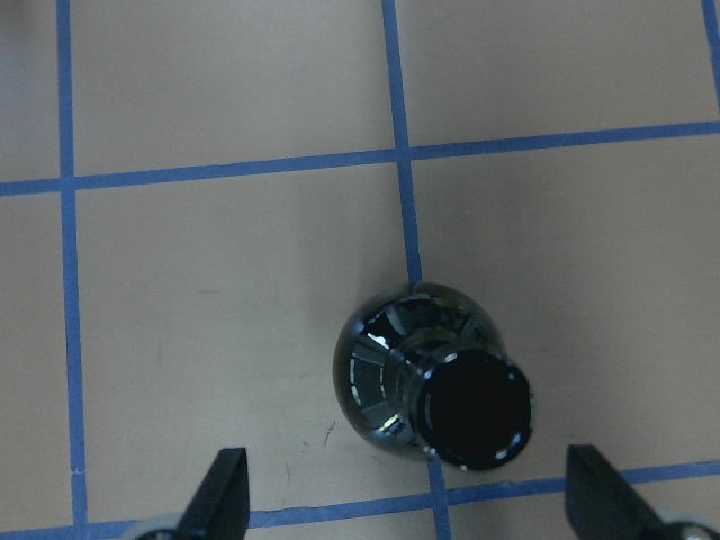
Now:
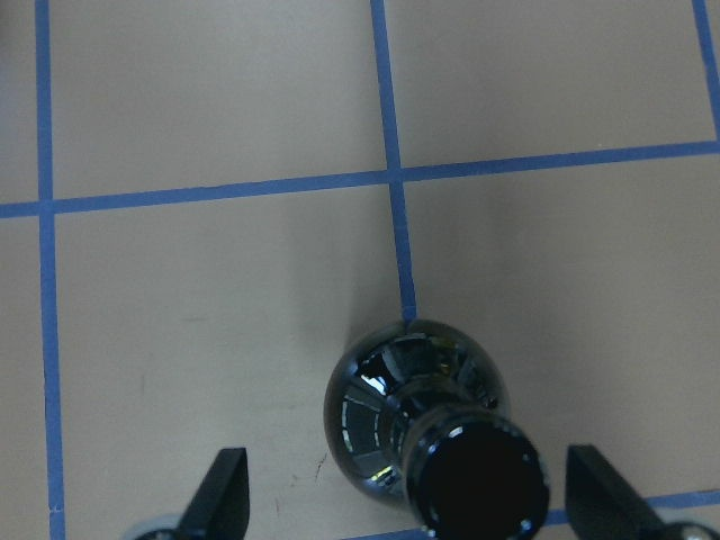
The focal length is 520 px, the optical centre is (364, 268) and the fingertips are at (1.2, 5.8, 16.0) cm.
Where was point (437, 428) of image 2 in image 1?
[433, 357]
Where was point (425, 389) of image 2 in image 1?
[427, 340]
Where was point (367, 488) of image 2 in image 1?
[375, 439]
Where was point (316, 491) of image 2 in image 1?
[325, 456]
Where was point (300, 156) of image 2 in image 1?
[311, 136]
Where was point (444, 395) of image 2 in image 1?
[445, 342]
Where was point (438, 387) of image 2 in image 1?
[439, 338]
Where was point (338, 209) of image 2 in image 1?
[347, 187]
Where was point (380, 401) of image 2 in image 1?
[385, 355]
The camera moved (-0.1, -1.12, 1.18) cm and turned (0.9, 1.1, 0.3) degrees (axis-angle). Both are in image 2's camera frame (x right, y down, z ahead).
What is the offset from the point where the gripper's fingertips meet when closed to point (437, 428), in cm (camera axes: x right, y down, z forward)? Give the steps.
In image 1: (433, 357)
Lens distortion: small
Corrected for the turn = (433, 357) rotated by (-0.9, -1.1, -0.3) degrees = (424, 365)
Shift in y = 365 − 428 = -63 px
Pixels from centre = 365 − 268 = 97 px
Depth = (focal length × move down − pixels from centre × move ahead) / shift = (520 × (-1.12) − 97 × 1.18) / (-63) = (-582.4 − 114.46) / (-63) = -696.86 / (-63) = 11.1 cm
Right of the camera = (x − centre x) × depth / focal length = (437 − 364) × 11.1 / 520 = 1.6 cm
Down from the camera = (y − centre y) × depth / focal length = (428 − 268) × 11.1 / 520 = 3.4 cm
From the fingertips = (right, down, depth) − fingertips = (1.6, 3.4, 11.1) − (1.2, 5.8, 16.0) = (0.4, -2.4, -4.9) cm
Is that point where the fingertips would close? no
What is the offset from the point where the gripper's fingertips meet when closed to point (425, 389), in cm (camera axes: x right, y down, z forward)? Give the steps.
In image 1: (427, 340)
Lens distortion: small
Corrected for the turn = (427, 340) rotated by (-0.9, -1.1, -0.3) degrees = (417, 348)
Shift in y = 348 − 389 = -41 px
Pixels from centre = 348 − 268 = 80 px
Depth = (focal length × move down − pixels from centre × move ahead) / shift = (520 × (-1.12) − 80 × 1.18) / (-41) = (-582.4 − 94.4) / (-41) = -676.8 / (-41) = 16.5 cm
Right of the camera = (x − centre x) × depth / focal length = (425 − 364) × 16.5 / 520 = 1.9 cm
Down from the camera = (y − centre y) × depth / focal length = (389 − 268) × 16.5 / 520 = 3.8 cm
From the fingertips = (right, down, depth) − fingertips = (1.9, 3.8, 16.5) − (1.2, 5.8, 16.0) = (0.7, -2.0, 0.5) cm
Is that point where the fingertips would close? no
